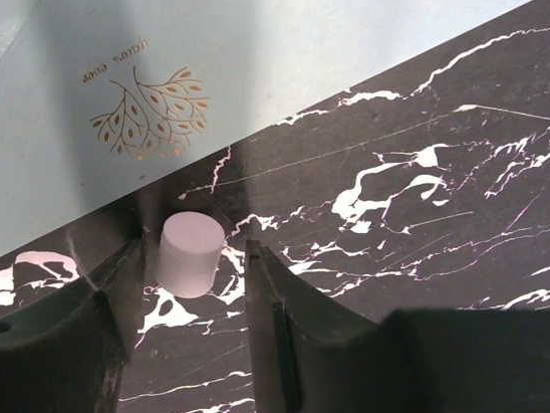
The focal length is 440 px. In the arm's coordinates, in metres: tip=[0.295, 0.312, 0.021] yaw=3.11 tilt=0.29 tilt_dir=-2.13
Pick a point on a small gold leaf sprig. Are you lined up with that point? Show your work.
Small gold leaf sprig: pixel (145, 118)
Where the gripper would land: (192, 247)
Gap right in the image ~ -0.012 m
Gap up in the image ~ 0.049 m
Image right, in the arm's axes = (cos(yaw), sin(yaw)) = (cos(3.11), sin(3.11)) = (-1.000, 0.032)
Image up, in the arm's axes = (-sin(yaw), cos(yaw)) = (-0.032, -1.000)
Move = gap right * image right + gap up * image up = -0.012 * (-1.000, 0.032) + 0.049 * (-0.032, -1.000) = (0.010, -0.049) m
Target = tip + move = (0.295, 0.312) + (0.010, -0.049) = (0.305, 0.263) m
Length of the move = sqrt(0.010**2 + (-0.049)**2) = 0.050 m
Lined up (within 0.02 m)? 0.050 >= 0.02, so no
